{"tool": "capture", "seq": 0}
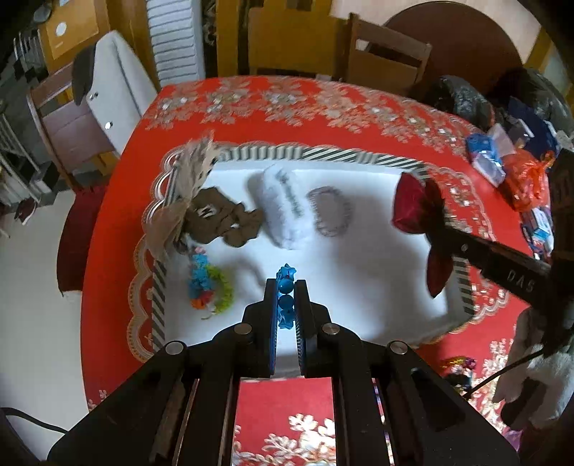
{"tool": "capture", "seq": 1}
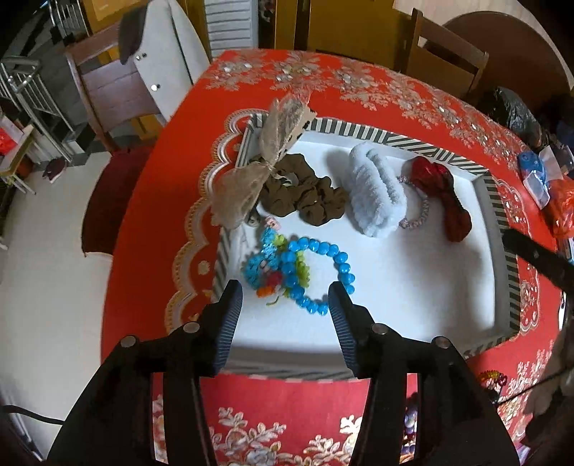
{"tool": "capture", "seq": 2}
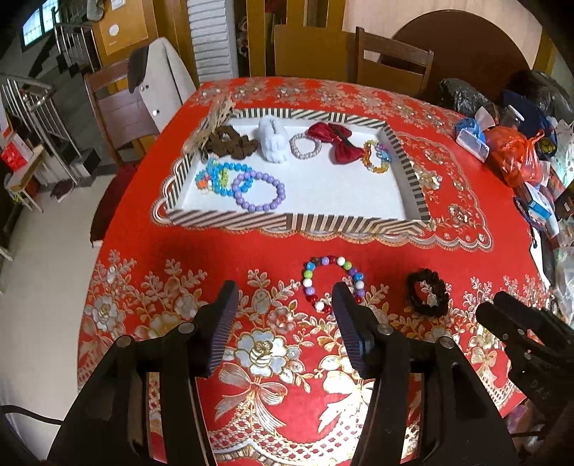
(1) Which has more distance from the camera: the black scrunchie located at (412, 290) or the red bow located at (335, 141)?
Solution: red bow
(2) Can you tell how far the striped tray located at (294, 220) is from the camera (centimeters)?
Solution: 24.1
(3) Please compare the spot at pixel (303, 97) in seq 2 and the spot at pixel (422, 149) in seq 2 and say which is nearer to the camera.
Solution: spot at pixel (422, 149) in seq 2
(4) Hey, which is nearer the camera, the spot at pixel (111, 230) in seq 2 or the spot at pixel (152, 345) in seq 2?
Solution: spot at pixel (152, 345) in seq 2
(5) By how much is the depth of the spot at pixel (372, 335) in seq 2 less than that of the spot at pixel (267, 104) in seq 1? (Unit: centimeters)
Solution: 18.5
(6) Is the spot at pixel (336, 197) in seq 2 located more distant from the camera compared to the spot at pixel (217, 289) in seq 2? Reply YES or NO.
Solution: YES.
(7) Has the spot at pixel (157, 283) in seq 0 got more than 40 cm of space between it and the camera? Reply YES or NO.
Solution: NO.
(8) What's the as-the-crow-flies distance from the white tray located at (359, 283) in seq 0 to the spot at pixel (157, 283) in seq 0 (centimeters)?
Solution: 19.3
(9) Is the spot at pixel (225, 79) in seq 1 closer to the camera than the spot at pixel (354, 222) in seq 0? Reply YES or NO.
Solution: NO.
